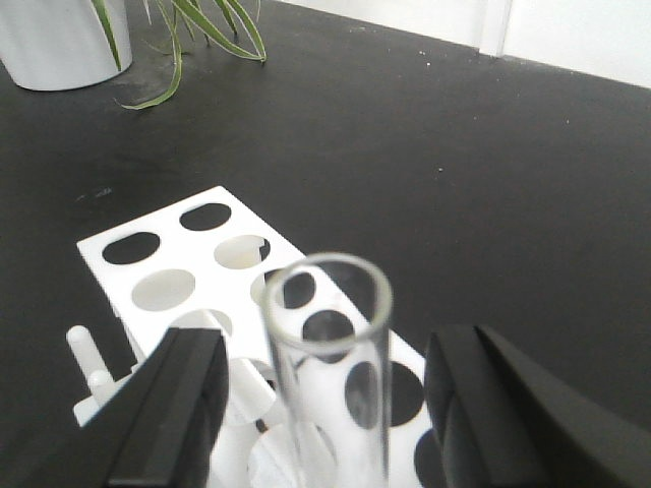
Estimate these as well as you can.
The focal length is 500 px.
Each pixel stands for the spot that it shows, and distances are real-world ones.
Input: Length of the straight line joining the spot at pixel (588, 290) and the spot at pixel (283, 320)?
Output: It's about 11.0 in.
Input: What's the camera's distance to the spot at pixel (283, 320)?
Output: It's roughly 3.9 in from the lens.
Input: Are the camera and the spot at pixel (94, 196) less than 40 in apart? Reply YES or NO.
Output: YES.
